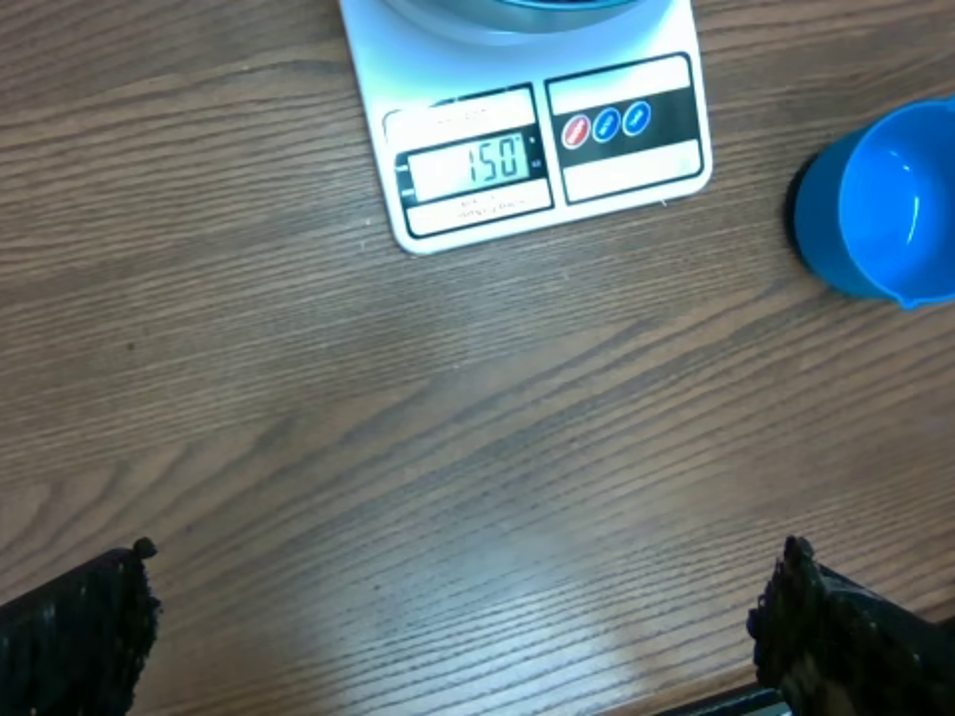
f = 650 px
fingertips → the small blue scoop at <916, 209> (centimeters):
34.2
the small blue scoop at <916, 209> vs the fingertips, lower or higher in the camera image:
higher
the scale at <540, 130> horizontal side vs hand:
right
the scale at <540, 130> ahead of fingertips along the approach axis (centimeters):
23.5
